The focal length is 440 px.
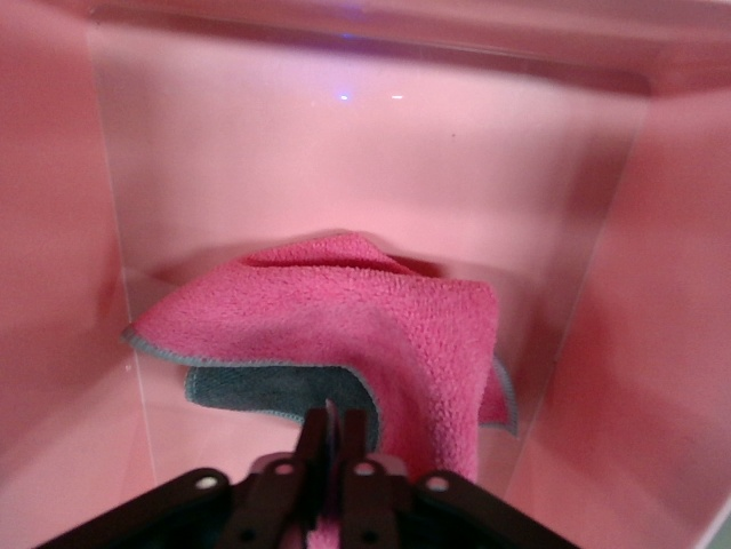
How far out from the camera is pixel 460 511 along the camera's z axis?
0.325 ft

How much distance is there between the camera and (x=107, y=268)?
19.2 centimetres

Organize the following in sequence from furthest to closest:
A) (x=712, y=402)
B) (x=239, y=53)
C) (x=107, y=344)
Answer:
(x=107, y=344)
(x=239, y=53)
(x=712, y=402)

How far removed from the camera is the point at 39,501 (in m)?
0.17

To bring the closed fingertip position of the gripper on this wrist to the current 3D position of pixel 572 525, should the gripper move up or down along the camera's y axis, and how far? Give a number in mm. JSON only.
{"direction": "down", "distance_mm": 60}

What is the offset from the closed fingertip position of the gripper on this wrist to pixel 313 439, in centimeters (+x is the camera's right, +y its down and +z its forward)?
(-0.6, -0.9, -2.7)

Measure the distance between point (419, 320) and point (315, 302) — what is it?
1.69 inches

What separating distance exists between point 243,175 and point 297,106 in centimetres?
3.6

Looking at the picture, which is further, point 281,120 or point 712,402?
point 281,120

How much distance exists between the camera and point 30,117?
13.9 centimetres

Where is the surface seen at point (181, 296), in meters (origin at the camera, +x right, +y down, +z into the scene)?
(-0.078, 0.008, 0.183)

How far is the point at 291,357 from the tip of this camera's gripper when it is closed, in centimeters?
4.9

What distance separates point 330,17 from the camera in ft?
0.51

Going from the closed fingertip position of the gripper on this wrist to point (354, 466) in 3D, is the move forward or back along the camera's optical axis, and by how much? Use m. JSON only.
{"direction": "back", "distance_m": 0.046}

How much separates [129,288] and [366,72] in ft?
0.48

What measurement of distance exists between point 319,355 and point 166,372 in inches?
3.49

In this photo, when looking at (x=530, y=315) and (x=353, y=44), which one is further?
(x=530, y=315)

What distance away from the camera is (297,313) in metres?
0.18

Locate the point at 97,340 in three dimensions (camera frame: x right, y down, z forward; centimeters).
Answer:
(-11.8, 2.8, 19.2)

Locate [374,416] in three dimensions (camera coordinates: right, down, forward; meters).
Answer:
(0.003, 0.069, 0.217)

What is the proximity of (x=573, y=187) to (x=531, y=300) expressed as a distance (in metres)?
0.06

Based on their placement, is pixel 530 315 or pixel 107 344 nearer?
pixel 107 344

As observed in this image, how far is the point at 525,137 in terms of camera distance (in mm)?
183

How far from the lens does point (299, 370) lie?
0.710 ft

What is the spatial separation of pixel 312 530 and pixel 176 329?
0.10 metres

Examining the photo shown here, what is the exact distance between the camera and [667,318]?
16.5 centimetres

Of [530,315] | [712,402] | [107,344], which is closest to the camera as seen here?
[712,402]
